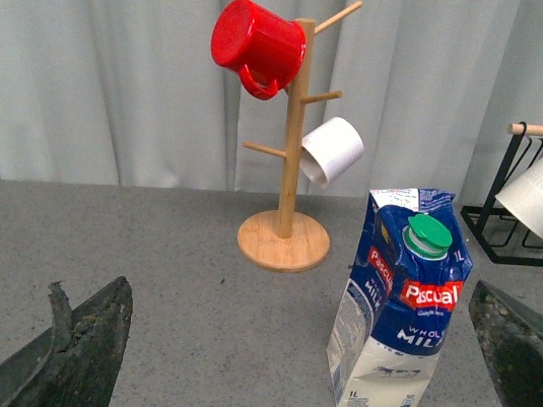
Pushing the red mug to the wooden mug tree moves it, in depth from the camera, farther
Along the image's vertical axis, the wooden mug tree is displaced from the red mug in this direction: down.
